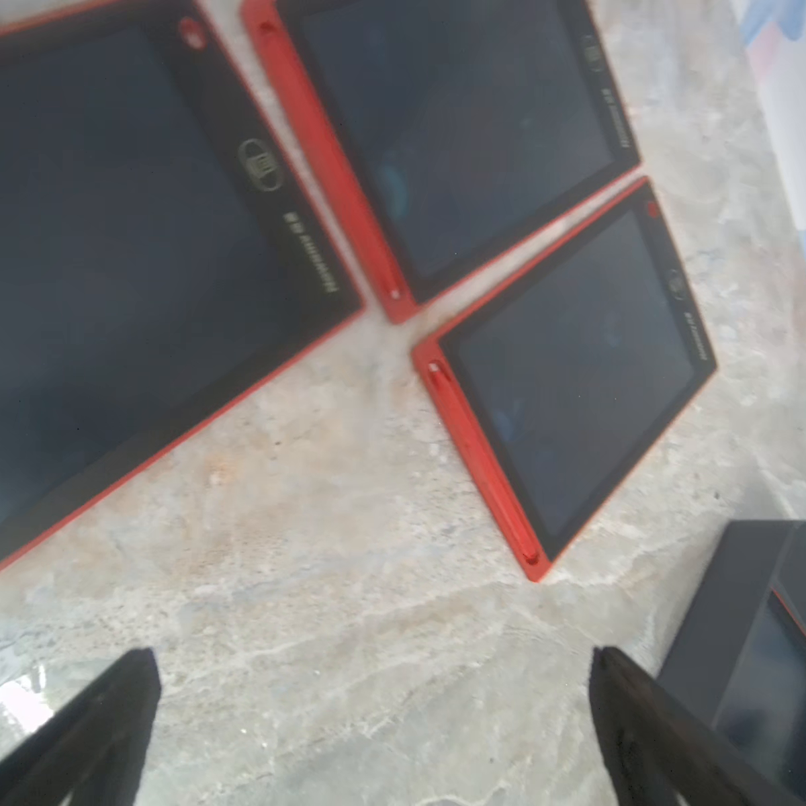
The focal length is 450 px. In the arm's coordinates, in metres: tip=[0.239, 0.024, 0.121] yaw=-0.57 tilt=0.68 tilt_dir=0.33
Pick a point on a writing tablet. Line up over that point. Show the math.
Writing tablet: at (37, 256)
Going straight down, the gripper lands at: (261, 548)
Offset right in the picture ≈ -0.080 m
Offset up in the picture ≈ 0.105 m
Picture right, in the arm's axes = (cos(yaw), sin(yaw)) = (cos(-0.57), sin(-0.57)) = (0.842, -0.540)
Picture up, in the arm's axes = (-sin(yaw), cos(yaw)) = (0.540, 0.842)
Move = offset right × picture right + offset up × picture up = -0.080 × (0.842, -0.540) + 0.105 × (0.540, 0.842) = (-0.011, 0.132) m
New position = tip + move = (0.239, 0.024) + (-0.011, 0.132) = (0.228, 0.156) m
Length of the move = √((-0.011)² + 0.132²) = 0.132 m
Lined up before the move (within 0.02 m)? 0.132 ≥ 0.02, so no
